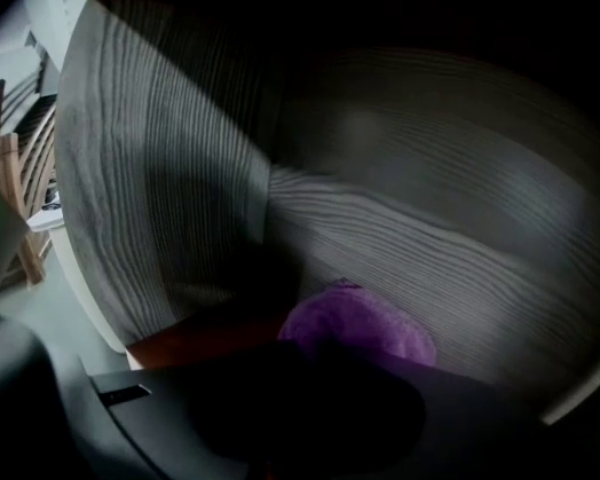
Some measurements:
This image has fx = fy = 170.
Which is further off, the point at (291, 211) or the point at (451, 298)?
The point at (291, 211).
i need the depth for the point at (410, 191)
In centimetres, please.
7.6 cm.
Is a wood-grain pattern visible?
Yes, on the grey panels.
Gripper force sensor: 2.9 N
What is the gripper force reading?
2.9 N
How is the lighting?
Dim, with heavy shadows.
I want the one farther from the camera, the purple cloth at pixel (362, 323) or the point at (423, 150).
The purple cloth at pixel (362, 323).
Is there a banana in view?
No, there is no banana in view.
